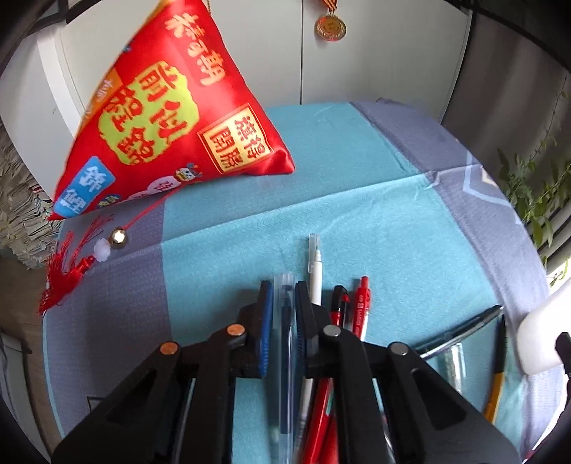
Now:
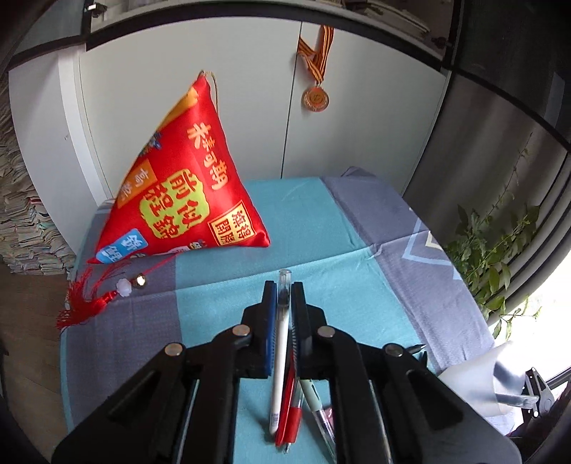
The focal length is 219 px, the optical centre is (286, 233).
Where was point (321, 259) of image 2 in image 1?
[368, 186]
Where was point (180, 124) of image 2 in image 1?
[157, 20]
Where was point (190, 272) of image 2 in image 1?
[183, 217]
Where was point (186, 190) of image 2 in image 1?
[162, 88]
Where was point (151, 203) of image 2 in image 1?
[113, 115]
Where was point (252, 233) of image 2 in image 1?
[268, 150]
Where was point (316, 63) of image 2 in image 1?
out of view
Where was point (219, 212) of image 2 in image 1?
[214, 116]
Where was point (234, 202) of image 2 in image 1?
[236, 103]
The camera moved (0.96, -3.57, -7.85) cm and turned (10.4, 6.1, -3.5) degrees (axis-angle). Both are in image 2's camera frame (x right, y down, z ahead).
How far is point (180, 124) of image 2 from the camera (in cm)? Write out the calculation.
Match in image 1: (157, 20)
Lens distortion: too large to triangulate
Depth by eye ≈ 16.8 cm
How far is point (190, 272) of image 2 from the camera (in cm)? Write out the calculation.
Match in image 1: (183, 217)
Lens distortion: too large to triangulate
Depth by eye ≈ 23.3 cm
